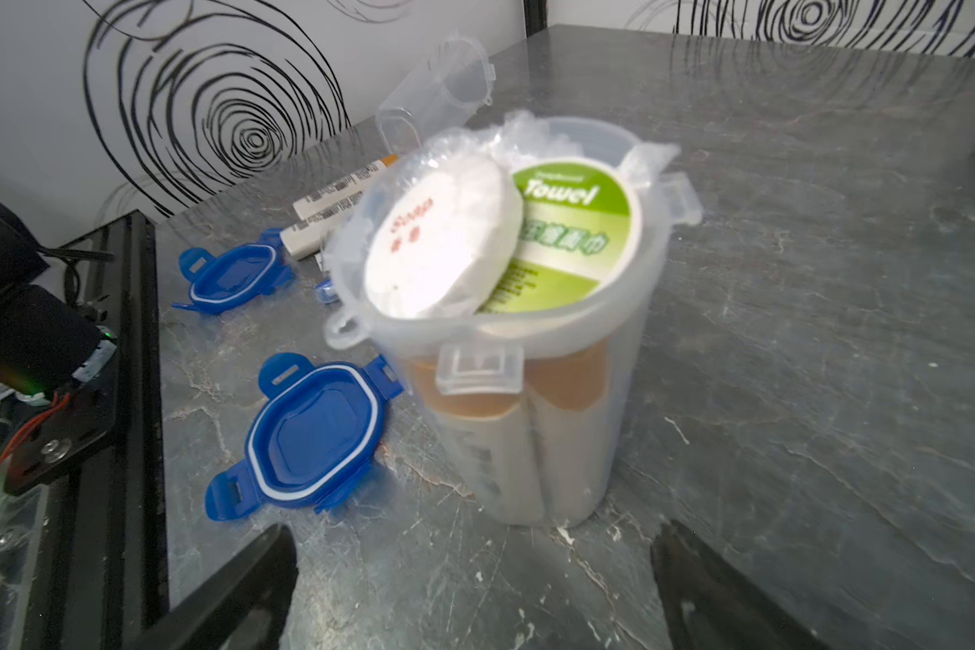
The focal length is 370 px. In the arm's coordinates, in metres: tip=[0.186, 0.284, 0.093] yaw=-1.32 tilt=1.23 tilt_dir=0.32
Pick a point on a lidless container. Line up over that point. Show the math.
Lidless container: pixel (524, 322)
Going straight down, the gripper lands at: (518, 606)
Gap right in the picture ≈ 0.020 m
Gap up in the picture ≈ 0.018 m
Picture right, in the arm's axes = (cos(yaw), sin(yaw)) = (cos(-1.32), sin(-1.32)) = (0.248, -0.969)
Picture up, in the arm's axes = (-sin(yaw), cos(yaw)) = (0.969, 0.248)
Move = gap right · picture right + gap up · picture up = 0.020 · (0.248, -0.969) + 0.018 · (0.969, 0.248) = (0.022, -0.015) m
Target = tip + move = (0.186, 0.284) + (0.022, -0.015) = (0.208, 0.269) m
Distance to move = √(0.022² + (-0.015)²) = 0.027 m
Lined up before the move (within 0.02 m)? 0.027 ≥ 0.02, so no
